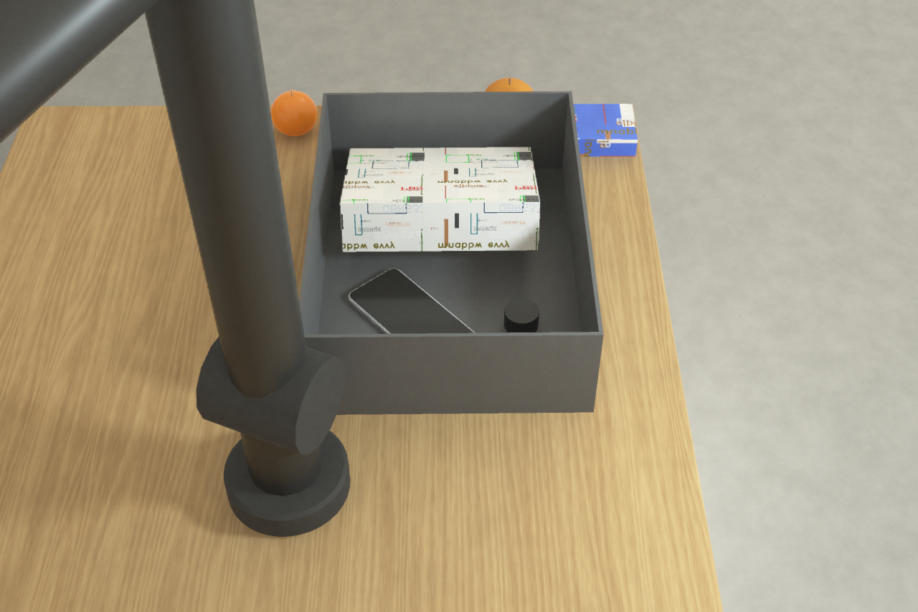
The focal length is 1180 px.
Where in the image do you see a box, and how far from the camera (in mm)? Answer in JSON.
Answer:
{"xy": [606, 130], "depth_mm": 1517}

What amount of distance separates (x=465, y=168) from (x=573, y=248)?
0.158 meters

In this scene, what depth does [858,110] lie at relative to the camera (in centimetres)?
296.2

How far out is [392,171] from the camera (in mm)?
1378

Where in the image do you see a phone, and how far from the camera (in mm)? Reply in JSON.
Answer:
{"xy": [403, 307], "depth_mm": 1323}

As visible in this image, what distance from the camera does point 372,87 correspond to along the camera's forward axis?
3033 millimetres

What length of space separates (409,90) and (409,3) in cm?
41.5

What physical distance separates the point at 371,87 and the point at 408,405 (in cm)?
193.6

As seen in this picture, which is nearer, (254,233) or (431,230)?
(254,233)

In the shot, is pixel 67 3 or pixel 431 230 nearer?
pixel 67 3

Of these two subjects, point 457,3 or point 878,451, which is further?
point 457,3

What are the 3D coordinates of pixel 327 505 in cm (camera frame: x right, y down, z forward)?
(-12.5, 18.9, 111.6)

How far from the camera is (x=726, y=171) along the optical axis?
2.796 meters

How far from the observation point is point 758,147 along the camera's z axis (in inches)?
112.60

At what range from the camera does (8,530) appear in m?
1.132

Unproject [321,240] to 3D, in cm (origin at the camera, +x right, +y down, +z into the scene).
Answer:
(-15.8, -7.5, 135.0)

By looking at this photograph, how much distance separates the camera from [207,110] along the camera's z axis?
789mm

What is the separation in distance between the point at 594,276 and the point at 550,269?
0.178m

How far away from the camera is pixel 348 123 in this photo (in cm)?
144.9
